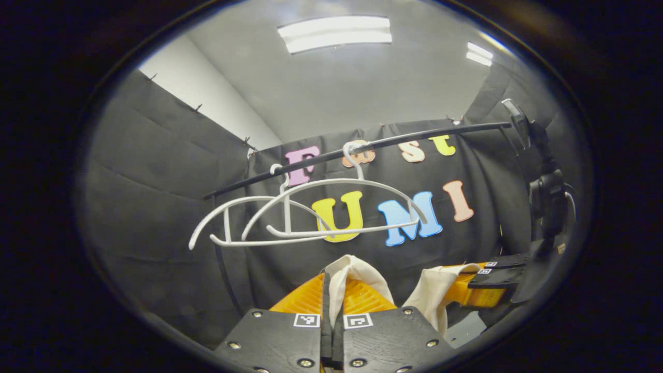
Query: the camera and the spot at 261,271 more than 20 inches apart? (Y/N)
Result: Y
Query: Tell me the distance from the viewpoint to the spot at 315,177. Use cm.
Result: 117
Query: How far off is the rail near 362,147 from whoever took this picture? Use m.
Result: 0.35
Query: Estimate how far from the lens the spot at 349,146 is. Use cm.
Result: 35
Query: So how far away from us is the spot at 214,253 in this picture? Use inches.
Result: 30
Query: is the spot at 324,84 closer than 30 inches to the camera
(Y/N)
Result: N
